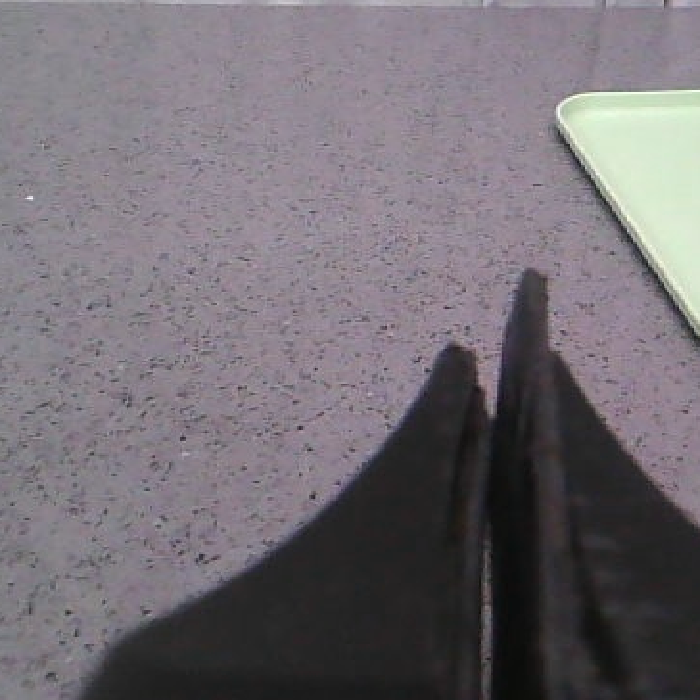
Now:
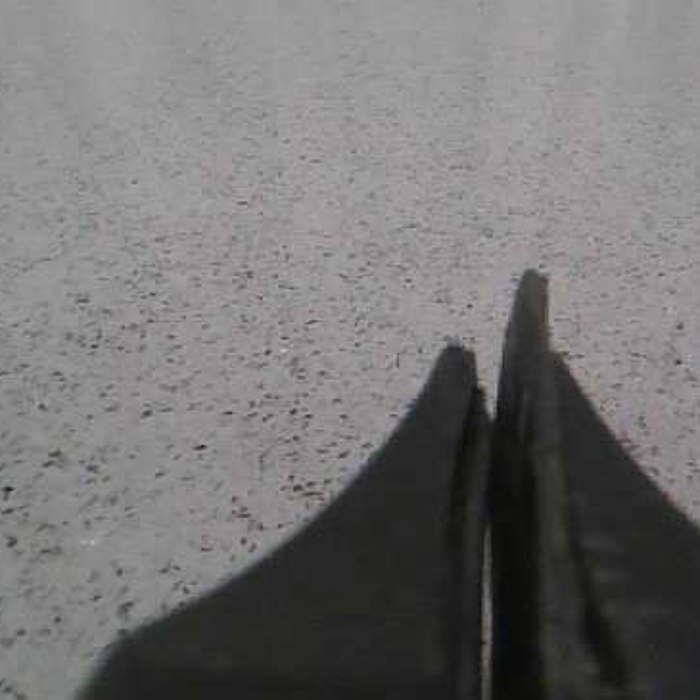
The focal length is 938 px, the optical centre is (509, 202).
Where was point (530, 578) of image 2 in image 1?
on the gripper
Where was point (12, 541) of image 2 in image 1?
out of view
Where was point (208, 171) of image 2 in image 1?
out of view
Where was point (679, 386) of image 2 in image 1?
hidden
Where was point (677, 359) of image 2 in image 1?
hidden
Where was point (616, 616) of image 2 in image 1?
on the gripper
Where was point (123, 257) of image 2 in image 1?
out of view
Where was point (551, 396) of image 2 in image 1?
on the gripper
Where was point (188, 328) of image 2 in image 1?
out of view
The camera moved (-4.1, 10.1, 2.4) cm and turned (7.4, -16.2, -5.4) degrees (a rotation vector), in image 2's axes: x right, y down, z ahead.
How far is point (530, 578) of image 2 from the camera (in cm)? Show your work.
Match in image 1: it moves with the camera, so can't triangulate
Estimated depth ≈ 8.1 cm
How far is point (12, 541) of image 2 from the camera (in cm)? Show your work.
Match in image 1: out of view, so can't triangulate
Estimated depth ≈ 20.4 cm
